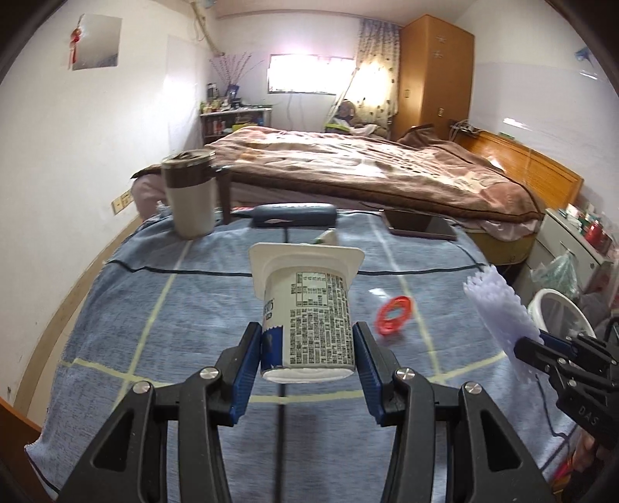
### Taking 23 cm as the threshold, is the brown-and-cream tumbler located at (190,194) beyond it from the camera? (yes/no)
Yes.

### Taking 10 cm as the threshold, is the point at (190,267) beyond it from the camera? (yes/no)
Yes.

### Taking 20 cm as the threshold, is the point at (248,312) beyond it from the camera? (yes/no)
Yes.

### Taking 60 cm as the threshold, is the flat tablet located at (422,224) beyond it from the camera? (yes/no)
No.

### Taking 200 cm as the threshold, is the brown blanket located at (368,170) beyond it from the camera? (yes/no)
No.

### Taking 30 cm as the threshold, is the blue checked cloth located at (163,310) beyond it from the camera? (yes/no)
No.

